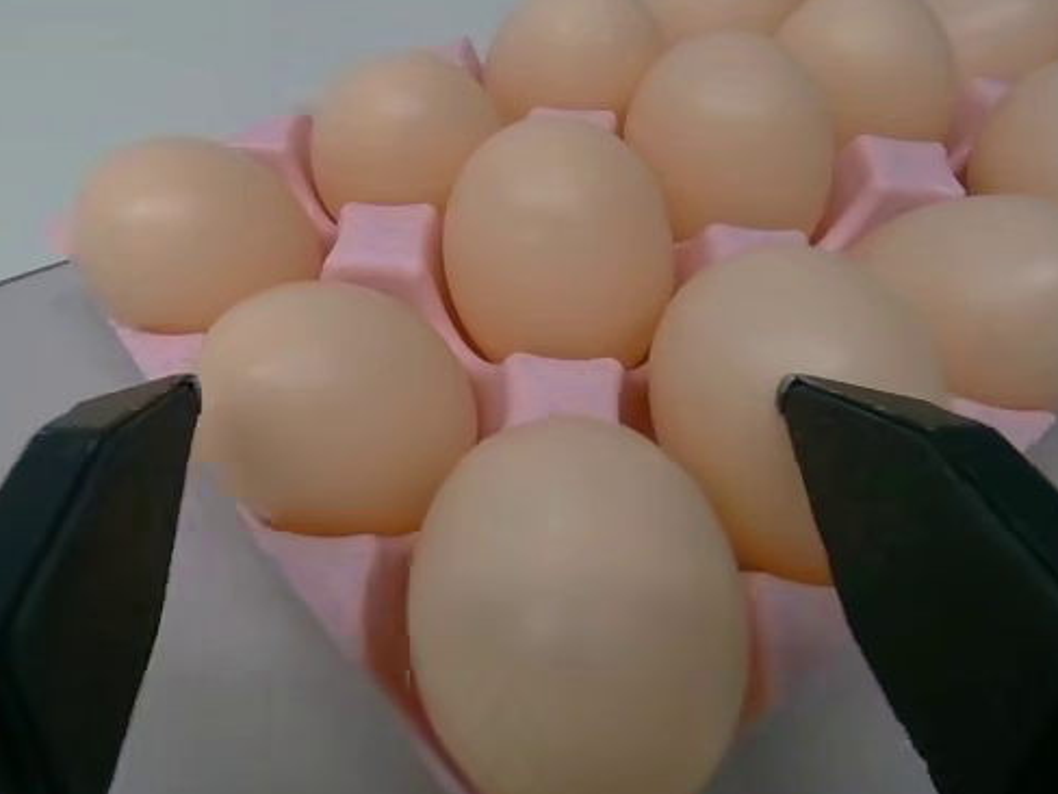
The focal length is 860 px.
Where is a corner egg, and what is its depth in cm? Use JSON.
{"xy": [579, 625], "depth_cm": 8.5}
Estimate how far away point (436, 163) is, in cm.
15.1
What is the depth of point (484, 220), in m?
0.135
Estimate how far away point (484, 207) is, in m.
0.136
